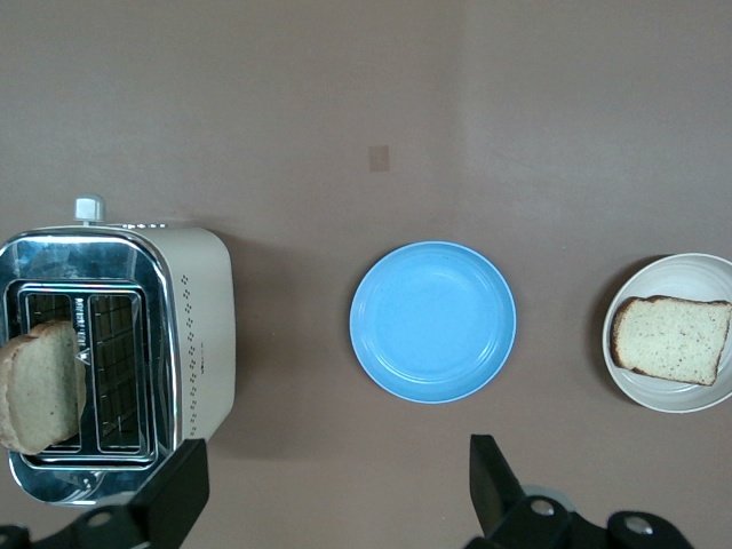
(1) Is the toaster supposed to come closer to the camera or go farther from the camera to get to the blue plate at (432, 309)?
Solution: Farther
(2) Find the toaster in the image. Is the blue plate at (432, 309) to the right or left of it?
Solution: Right
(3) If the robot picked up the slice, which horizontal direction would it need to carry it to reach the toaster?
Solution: Left
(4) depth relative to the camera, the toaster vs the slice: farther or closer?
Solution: Closer
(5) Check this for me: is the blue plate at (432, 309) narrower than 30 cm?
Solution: Yes
